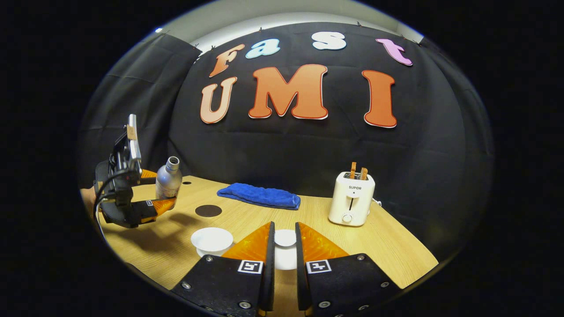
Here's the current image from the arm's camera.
Prompt: Estimate the camera's range to the surface at [287, 203].
Response: Roughly 50.4cm.

Prompt: Estimate the real-world distance between the surface at [354, 247] and the surface at [271, 235].
Response: Roughly 27.1cm.

Prompt: The surface at [335, 178] vs the surface at [271, 235]: is the first one nearer the camera? Write 1 for yes and 0 for no.
Response: 0

Prompt: What's the distance from my viewpoint to the surface at [334, 113]?
Response: Roughly 50.1cm.

Prompt: Give the 3D distance separating the surface at [344, 81] and the surface at [334, 113].
Response: Roughly 17.6cm.

Prompt: Depth comparison between the surface at [191, 139] and the surface at [354, 247]: which is farther?
Response: The surface at [191, 139].

Prompt: Would you say the surface at [344, 81] lies more than 30cm from where the camera is? Write 1 for yes and 0 for no.
Response: 1

